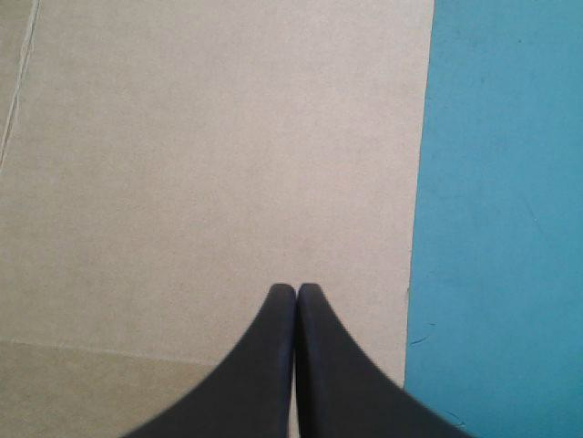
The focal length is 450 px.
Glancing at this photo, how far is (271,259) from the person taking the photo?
0.302 meters

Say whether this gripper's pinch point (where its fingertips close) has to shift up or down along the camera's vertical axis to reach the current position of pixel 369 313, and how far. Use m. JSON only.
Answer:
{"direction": "down", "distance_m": 0.045}

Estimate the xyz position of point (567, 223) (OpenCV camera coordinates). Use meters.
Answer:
(0.194, 0.018, 0.318)

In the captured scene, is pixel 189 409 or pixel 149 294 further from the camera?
pixel 149 294

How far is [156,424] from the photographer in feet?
0.200

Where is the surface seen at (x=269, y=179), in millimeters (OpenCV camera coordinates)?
(-15, -13, 311)

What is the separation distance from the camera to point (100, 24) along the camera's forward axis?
321mm

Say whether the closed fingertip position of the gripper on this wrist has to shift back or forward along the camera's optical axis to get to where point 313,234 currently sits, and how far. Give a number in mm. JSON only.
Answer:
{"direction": "forward", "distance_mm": 184}

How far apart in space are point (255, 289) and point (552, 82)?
10.33 inches

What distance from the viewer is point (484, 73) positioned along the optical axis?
0.332 meters

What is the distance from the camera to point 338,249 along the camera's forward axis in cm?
30.6

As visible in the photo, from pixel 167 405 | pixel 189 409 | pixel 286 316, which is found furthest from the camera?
pixel 167 405

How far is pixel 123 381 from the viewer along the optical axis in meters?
0.285

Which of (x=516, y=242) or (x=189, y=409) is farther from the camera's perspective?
(x=516, y=242)

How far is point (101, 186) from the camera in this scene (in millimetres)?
303

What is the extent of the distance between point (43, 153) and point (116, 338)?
131 mm

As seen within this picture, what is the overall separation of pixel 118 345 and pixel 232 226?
0.338 ft

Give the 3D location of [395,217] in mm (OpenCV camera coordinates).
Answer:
(73, 14, 312)

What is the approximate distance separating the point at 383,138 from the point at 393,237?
0.071 meters

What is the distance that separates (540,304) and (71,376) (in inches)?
12.16

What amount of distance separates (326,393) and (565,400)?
304 mm

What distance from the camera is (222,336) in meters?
0.293

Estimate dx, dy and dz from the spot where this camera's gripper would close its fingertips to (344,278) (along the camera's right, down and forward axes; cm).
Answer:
(3.5, 2.2, 18.1)

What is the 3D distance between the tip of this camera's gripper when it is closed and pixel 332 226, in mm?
188

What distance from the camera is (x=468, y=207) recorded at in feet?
1.035

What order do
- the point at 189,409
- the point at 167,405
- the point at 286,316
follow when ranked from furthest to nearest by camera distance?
1. the point at 167,405
2. the point at 286,316
3. the point at 189,409
